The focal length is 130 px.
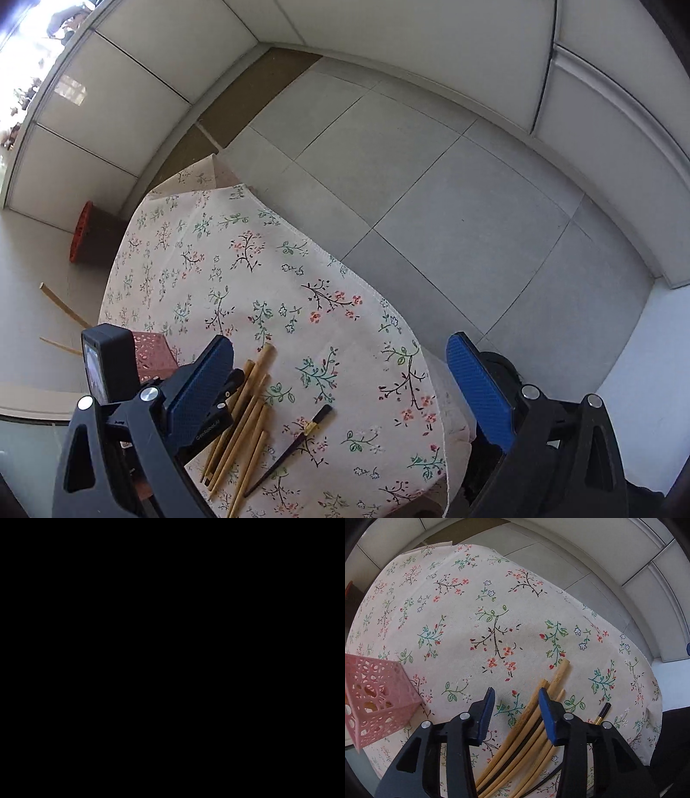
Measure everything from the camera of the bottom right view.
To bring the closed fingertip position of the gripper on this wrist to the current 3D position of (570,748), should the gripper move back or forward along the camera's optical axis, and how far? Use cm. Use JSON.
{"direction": "back", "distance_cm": 7.9}

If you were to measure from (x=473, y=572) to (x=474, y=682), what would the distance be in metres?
0.147

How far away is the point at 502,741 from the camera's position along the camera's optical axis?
0.127 m

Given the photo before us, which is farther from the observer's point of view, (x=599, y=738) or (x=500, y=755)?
(x=500, y=755)

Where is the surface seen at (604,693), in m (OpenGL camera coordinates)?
(0.109, -0.044, -0.137)

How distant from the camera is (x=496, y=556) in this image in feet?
0.519

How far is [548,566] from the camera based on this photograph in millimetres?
456

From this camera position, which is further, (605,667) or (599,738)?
(605,667)

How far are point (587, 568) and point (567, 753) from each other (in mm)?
719

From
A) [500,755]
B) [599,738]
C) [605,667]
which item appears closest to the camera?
[599,738]

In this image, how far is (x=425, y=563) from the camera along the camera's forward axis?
0.154 m

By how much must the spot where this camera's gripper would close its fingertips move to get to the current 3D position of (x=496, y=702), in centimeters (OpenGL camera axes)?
(-2.2, -1.0, -0.1)

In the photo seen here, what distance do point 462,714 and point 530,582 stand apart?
0.526ft

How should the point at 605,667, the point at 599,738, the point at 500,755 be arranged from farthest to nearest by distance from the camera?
the point at 605,667
the point at 500,755
the point at 599,738

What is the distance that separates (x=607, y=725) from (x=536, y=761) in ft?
0.335

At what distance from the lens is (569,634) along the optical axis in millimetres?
143

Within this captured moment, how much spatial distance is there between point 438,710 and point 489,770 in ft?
0.318

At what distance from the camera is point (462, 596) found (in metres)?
0.144

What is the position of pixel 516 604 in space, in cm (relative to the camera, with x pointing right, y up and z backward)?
(-0.1, 6.3, -14.5)

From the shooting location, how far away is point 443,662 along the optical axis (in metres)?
0.134

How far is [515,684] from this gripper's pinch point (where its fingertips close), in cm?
1.0

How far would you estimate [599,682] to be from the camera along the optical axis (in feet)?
0.455

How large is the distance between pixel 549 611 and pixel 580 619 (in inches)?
1.63

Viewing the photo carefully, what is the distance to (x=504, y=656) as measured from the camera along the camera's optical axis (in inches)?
5.42

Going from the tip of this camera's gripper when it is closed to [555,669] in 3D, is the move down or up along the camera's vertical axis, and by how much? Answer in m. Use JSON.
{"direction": "up", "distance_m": 0.023}

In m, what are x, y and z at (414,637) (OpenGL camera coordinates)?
(-0.135, 0.027, -0.135)

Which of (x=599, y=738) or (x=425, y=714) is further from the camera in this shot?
(x=425, y=714)
